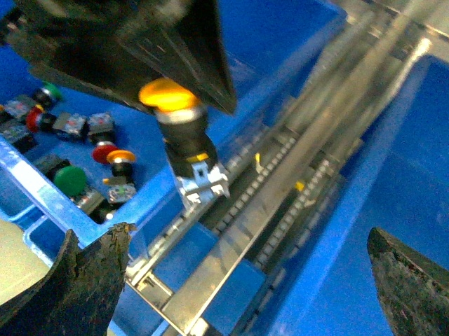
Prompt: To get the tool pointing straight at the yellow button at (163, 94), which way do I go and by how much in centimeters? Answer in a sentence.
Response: Relative to where the gripper currently aims, the yellow button at (163, 94) lies 3.7 centimetres to the left and 3.5 centimetres up.

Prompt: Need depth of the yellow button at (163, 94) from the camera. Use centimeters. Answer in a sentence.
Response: From the lens, the yellow button at (163, 94) is about 13.3 centimetres away.

